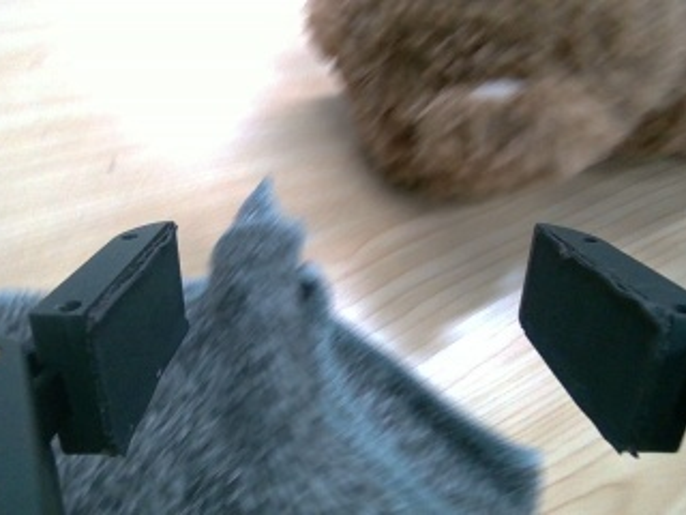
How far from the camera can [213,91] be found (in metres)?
0.239

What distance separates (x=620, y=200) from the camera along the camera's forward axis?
248 mm

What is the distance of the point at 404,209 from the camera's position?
0.708 feet

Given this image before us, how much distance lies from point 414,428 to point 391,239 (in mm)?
80

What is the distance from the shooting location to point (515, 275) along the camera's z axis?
8.11 inches

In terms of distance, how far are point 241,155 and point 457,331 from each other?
0.408ft

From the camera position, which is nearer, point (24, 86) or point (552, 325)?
point (552, 325)

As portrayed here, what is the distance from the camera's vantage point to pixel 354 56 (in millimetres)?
207

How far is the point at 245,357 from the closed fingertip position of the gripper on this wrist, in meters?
0.067

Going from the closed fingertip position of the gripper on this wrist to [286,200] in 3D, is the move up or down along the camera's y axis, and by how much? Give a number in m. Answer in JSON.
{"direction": "up", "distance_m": 0.027}

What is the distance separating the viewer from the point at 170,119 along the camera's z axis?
222mm

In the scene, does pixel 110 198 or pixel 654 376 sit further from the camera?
pixel 110 198

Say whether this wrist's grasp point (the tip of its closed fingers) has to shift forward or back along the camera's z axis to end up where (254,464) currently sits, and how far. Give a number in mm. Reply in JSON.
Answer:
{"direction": "forward", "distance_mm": 26}

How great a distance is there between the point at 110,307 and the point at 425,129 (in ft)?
0.508

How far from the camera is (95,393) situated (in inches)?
2.75

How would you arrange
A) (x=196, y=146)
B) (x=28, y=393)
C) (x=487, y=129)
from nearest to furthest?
(x=28, y=393) → (x=487, y=129) → (x=196, y=146)

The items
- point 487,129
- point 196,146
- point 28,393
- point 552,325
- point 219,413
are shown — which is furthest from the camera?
point 196,146

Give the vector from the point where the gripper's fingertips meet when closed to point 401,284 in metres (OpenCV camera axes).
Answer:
(0.019, 0.009, 0.080)

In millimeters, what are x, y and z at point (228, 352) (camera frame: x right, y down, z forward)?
(-39, 33, 158)

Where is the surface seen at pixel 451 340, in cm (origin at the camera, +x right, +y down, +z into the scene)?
(4.2, 3.2, 18.2)

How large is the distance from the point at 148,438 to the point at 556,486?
13.4 centimetres

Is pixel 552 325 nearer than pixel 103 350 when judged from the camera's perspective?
No

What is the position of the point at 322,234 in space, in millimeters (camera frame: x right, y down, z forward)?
(-9, -10, 199)

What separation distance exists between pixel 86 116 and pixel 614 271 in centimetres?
22.3

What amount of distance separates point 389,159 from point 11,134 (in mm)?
170

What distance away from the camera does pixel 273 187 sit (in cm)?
20.7

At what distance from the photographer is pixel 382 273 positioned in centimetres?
19.3
